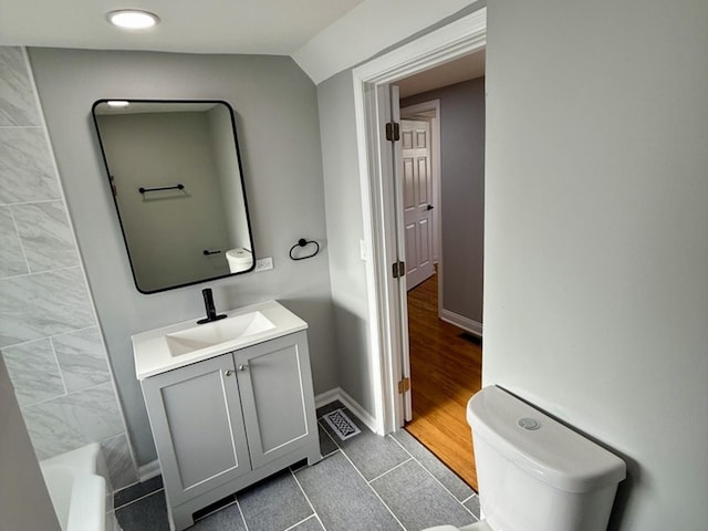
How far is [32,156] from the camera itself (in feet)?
5.23

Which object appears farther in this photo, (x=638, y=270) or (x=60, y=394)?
(x=60, y=394)

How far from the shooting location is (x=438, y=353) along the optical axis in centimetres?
317

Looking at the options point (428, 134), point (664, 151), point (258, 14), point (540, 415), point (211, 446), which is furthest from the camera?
point (428, 134)

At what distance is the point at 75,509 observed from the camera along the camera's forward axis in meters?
1.43

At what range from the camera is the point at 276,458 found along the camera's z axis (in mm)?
1956

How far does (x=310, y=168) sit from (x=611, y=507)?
194cm

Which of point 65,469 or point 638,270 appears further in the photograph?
point 65,469

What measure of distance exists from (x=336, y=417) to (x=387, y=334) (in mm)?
747

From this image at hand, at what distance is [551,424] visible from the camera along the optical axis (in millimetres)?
1062

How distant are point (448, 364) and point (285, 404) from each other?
1.52m

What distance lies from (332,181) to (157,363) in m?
1.28

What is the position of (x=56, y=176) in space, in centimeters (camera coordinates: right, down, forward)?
(-127, -38, 164)

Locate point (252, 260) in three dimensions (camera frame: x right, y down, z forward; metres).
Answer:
(-0.57, -0.03, 2.15)

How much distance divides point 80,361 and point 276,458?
1.06 metres

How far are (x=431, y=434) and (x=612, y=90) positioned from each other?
1972 mm

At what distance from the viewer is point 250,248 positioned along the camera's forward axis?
213 centimetres

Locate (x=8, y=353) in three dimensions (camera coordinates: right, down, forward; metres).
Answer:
(-1.52, 0.39, 1.68)

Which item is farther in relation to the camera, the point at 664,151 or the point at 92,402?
the point at 92,402

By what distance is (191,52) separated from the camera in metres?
1.82

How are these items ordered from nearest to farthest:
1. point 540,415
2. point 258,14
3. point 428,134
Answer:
point 540,415, point 258,14, point 428,134

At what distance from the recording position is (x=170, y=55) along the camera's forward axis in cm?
179

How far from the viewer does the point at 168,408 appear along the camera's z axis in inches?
64.3
